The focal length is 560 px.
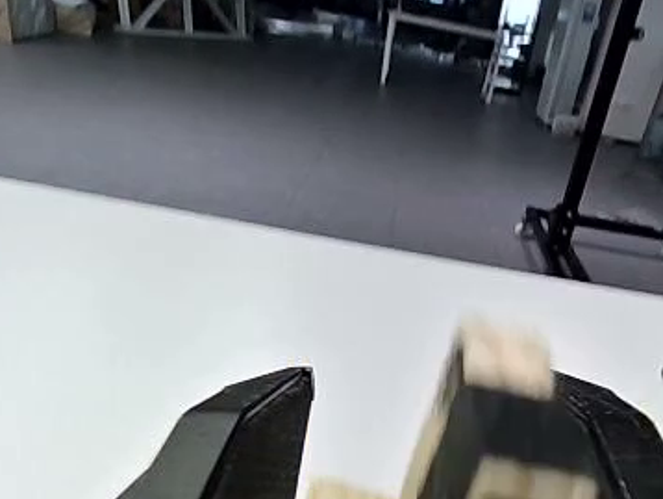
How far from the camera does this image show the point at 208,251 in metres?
0.423

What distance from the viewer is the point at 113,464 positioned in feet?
0.766

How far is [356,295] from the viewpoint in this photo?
38.3cm

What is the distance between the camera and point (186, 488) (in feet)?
0.205

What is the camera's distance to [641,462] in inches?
2.32

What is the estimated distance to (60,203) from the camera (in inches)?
18.73
